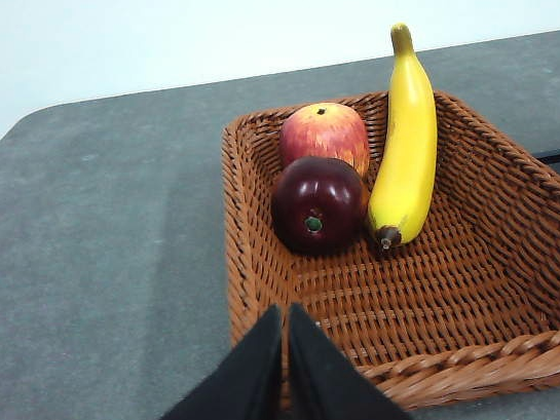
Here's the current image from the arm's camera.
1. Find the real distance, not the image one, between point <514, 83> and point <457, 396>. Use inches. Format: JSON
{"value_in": 18.0}
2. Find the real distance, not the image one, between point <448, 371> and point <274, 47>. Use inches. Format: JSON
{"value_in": 22.7}
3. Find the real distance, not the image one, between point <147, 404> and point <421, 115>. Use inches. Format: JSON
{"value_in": 10.6}
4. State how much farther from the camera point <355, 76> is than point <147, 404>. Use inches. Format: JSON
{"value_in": 15.8}
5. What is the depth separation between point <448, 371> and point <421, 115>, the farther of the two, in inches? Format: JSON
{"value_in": 6.5}
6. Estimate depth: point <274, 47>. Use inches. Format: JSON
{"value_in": 26.5}
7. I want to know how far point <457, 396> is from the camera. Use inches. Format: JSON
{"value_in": 8.7}
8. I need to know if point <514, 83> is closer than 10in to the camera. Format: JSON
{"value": false}
